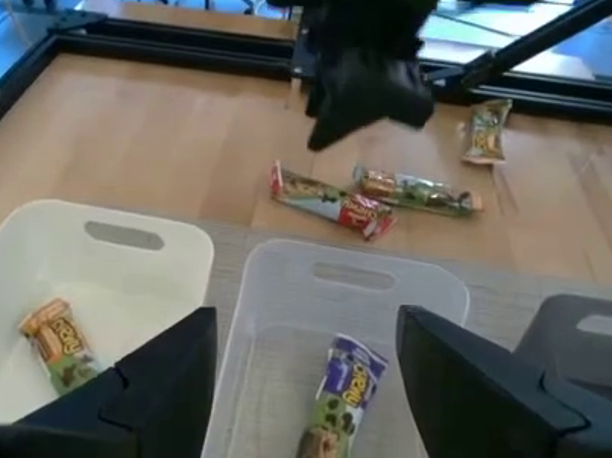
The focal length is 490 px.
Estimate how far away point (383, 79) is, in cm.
28.0
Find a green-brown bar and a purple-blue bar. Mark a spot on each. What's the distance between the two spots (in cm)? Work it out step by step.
Green-brown bar: at (55, 341), depth ~ 32.5 cm
Purple-blue bar: at (336, 410), depth ~ 30.7 cm
Offset in the image plane ~ 18.7 cm
Depth offset = 32.5 - 30.7 = 1.8 cm
Distance = sqrt(offset in the image plane**2 + depth offset**2) = sqrt(18.7**2 + 1.8**2) = 18.8 cm
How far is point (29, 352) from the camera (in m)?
0.34
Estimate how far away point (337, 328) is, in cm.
36.8
